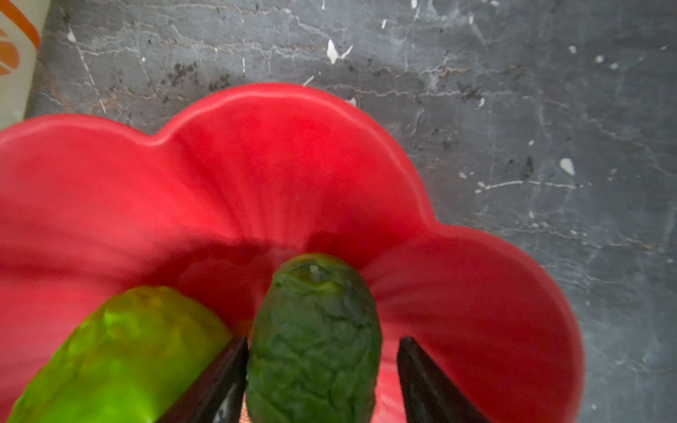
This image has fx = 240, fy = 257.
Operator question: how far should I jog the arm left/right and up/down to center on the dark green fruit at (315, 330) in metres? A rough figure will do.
0.00 to the left; 0.02 up
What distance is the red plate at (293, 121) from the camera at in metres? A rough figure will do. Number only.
0.07
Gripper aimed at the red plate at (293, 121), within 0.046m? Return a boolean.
False
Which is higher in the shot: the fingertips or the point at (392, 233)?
The point at (392, 233)
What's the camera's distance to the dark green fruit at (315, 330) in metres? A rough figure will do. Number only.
0.08
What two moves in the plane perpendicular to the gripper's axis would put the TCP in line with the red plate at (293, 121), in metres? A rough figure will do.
0.01 to the left; 0.08 up
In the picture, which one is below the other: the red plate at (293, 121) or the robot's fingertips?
The robot's fingertips
